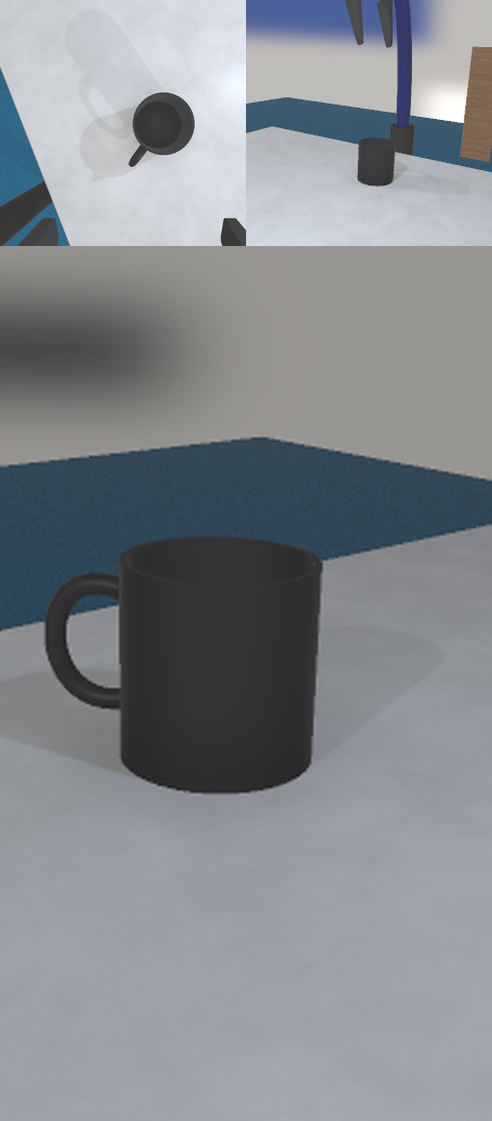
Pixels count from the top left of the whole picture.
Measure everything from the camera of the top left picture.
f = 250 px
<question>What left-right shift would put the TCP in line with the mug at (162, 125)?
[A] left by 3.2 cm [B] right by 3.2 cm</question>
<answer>[B] right by 3.2 cm</answer>
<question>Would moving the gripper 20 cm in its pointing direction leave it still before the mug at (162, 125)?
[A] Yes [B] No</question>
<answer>[A] Yes</answer>
